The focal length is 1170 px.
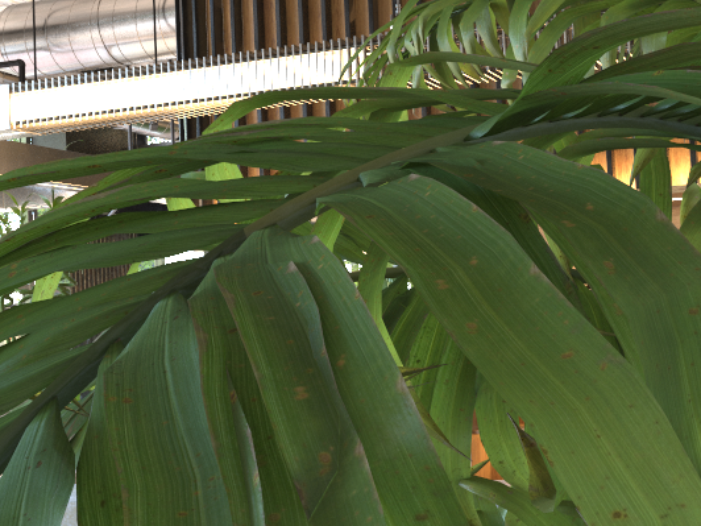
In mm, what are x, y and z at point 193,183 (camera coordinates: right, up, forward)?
(-74, 38, 569)

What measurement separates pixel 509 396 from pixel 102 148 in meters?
11.4

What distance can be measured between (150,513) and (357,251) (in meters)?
0.93

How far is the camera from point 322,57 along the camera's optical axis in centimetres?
348

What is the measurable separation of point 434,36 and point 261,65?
4.50 feet

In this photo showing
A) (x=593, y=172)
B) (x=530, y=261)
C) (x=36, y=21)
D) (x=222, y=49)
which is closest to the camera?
(x=530, y=261)

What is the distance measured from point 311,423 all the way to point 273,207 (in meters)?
0.23

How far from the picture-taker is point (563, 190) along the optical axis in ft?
1.37

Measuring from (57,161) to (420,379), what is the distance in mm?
575

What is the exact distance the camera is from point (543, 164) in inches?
17.3

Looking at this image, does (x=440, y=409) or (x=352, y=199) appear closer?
(x=352, y=199)

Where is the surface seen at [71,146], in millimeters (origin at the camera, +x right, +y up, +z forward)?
(-2512, 1060, 11043)

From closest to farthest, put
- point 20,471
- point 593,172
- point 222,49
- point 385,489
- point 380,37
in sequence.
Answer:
1. point 385,489
2. point 20,471
3. point 593,172
4. point 380,37
5. point 222,49

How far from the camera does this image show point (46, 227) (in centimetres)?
56

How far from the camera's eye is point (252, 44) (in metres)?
4.85

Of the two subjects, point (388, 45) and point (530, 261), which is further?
point (388, 45)

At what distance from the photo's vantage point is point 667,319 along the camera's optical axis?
36 cm

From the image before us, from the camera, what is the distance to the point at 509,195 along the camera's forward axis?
40cm

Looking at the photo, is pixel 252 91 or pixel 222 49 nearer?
pixel 252 91

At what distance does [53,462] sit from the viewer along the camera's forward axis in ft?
1.22

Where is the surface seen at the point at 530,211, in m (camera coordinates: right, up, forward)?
(0.07, 0.02, 0.47)

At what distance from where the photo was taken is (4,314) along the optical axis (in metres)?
0.50

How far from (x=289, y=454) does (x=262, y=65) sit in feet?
10.8
